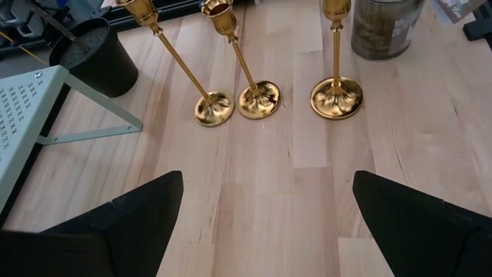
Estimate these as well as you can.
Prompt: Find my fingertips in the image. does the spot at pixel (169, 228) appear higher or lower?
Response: Lower

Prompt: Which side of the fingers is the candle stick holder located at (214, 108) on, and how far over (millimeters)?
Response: 62 millimeters left

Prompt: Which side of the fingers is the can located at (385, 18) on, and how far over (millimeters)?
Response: 155 millimeters right

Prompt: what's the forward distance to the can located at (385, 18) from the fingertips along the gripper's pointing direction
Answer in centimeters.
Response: About 23.4 centimeters

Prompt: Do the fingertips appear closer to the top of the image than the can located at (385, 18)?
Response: No

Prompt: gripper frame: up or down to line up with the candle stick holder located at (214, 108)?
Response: Down

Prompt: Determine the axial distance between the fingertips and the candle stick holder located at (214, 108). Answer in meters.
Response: About 0.272 meters

